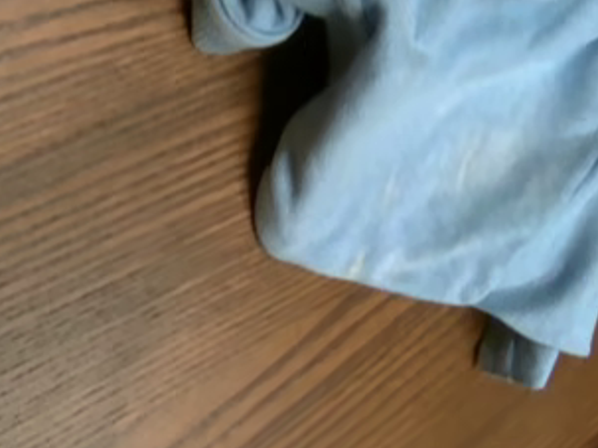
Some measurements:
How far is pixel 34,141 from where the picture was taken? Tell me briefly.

It's about 0.152 m away.

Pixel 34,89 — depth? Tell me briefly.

Pixel 34,89 sits about 0.149 m away.

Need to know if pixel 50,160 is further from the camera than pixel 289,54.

no

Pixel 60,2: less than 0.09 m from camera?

no

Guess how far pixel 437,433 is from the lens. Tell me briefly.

Roughly 0.287 m.

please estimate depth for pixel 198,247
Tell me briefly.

Roughly 0.188 m from the viewpoint.

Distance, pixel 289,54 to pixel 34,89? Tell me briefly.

Just about 0.073 m.

